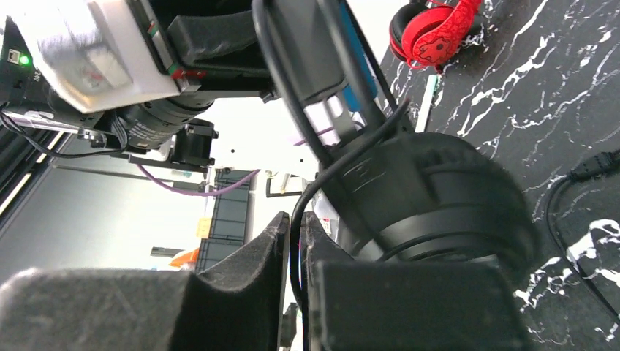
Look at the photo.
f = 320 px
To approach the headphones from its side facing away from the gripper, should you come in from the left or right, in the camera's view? Right
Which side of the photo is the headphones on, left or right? Right
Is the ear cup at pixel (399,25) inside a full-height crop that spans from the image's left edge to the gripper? No
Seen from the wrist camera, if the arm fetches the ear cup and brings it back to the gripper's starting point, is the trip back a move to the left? Yes
